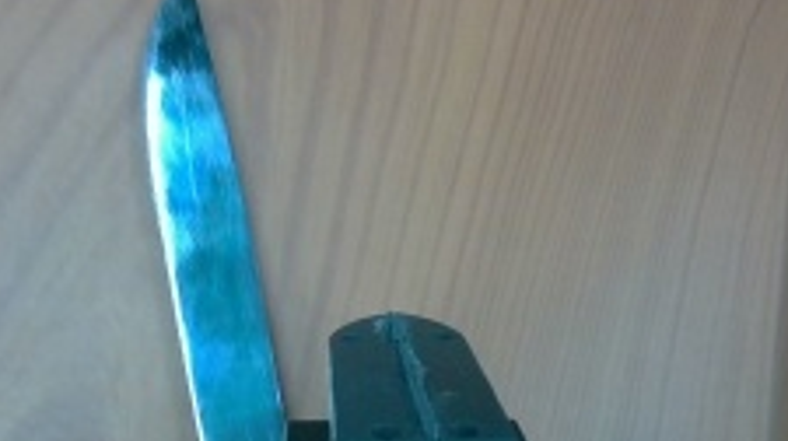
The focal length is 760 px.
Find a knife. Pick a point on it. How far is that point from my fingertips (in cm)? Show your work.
Where the fingertips would meet: pixel (398, 369), depth: about 11.2 cm
Knife: pixel (190, 166), depth: about 14.1 cm
Forward = object depth - fingertip depth = 14.1 - 11.2 = 2.9 cm
Right of the fingertips: about -3.6 cm
Down from the fingertips: about -3.6 cm
Straight-line distance = sqrt(forward^2 + right^2 + down^2) = sqrt(2.9^2 + (-3.6)^2 + (-3.6)^2) = 5.9 cm
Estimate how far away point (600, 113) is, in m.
0.154
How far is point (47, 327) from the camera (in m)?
0.131
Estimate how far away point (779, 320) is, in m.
0.140
